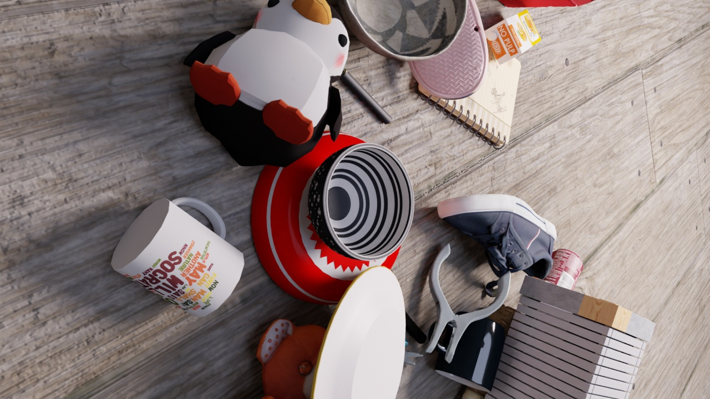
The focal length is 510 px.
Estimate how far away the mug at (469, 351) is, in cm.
75.3
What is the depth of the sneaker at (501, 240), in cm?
79.2
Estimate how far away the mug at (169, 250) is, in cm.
48.0
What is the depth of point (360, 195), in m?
0.507
